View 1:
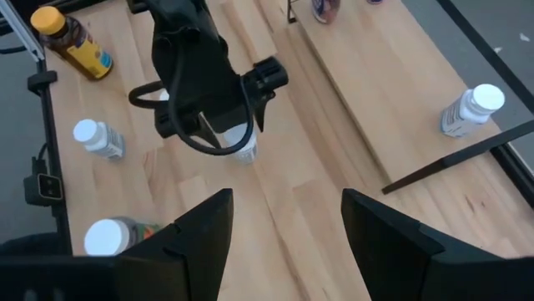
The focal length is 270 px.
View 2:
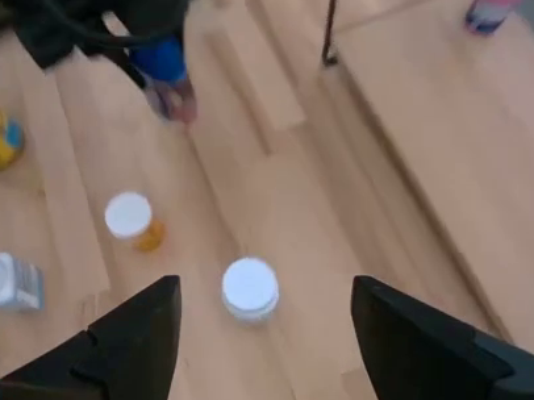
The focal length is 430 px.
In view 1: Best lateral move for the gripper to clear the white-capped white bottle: left.
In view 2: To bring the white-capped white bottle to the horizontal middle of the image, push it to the right.
